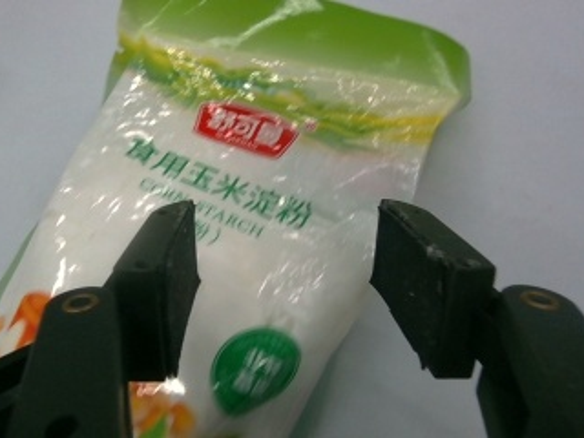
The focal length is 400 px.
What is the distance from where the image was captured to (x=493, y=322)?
71 millimetres

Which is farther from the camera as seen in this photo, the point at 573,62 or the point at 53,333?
the point at 573,62

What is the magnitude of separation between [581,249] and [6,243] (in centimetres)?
23.2

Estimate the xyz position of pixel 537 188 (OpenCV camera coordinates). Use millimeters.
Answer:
(95, -12, 160)

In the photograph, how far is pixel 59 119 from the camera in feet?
0.627

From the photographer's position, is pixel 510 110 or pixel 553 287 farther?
pixel 510 110

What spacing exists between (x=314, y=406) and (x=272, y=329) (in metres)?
0.031

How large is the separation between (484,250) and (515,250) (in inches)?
0.43

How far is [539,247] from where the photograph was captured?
153mm

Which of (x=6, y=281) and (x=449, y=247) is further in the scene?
(x=6, y=281)

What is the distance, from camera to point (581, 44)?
0.181m

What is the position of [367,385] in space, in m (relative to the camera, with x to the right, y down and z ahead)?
(0.026, 0.058, 0.140)

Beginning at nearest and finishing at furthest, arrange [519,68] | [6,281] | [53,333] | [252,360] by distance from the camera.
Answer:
[53,333]
[252,360]
[6,281]
[519,68]

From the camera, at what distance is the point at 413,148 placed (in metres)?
0.168

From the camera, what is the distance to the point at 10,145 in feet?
0.618

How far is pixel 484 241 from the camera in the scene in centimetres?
15.5

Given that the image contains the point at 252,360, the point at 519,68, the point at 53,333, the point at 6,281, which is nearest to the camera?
the point at 53,333

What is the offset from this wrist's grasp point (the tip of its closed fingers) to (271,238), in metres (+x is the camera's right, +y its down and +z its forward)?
(-0.009, 0.001, 0.038)

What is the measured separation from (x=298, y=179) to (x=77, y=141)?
111 millimetres

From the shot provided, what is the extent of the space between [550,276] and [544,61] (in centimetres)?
9.6

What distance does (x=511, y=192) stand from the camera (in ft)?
0.527

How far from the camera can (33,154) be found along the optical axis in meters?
0.185

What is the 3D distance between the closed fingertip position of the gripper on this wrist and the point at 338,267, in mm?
35

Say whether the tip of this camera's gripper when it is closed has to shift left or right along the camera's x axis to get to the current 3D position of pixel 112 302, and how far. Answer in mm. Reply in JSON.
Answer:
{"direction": "left", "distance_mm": 32}

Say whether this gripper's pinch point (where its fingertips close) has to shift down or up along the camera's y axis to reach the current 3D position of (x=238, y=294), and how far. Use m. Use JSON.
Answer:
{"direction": "down", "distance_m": 0.020}

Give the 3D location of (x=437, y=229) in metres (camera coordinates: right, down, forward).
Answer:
(0.031, 0.002, 0.087)
